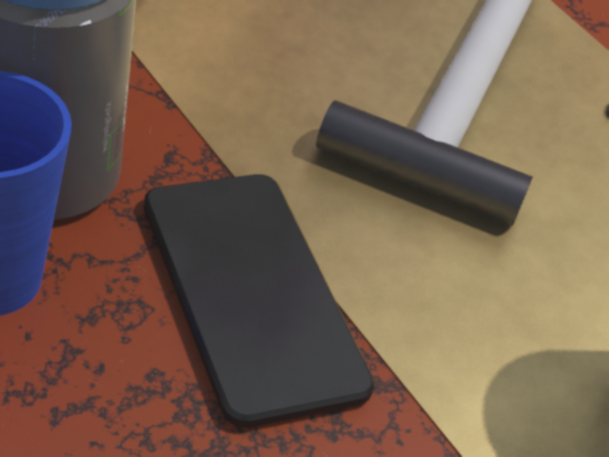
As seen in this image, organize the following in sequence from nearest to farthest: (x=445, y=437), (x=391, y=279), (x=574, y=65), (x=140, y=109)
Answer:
(x=445, y=437), (x=391, y=279), (x=140, y=109), (x=574, y=65)

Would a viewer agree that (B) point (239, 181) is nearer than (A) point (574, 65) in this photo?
Yes

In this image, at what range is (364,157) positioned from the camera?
0.662 metres

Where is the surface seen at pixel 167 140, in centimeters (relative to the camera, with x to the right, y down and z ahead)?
(-7.1, -4.6, 66.7)

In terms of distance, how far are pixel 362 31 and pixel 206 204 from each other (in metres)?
0.191

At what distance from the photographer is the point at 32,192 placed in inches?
20.18

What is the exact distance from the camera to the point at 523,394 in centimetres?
58.4

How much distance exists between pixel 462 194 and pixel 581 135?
0.367 ft

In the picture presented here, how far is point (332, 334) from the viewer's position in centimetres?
57.9

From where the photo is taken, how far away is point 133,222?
621 mm

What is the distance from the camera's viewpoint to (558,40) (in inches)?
31.08

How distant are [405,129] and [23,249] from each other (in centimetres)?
21.9

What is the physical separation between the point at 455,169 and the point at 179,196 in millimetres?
140

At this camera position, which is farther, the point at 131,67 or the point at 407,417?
the point at 131,67

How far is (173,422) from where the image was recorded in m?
0.542

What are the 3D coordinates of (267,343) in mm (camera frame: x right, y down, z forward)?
(-16, 51, 569)

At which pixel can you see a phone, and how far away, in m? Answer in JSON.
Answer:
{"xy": [256, 301], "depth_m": 0.586}

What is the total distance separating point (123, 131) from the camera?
0.610m
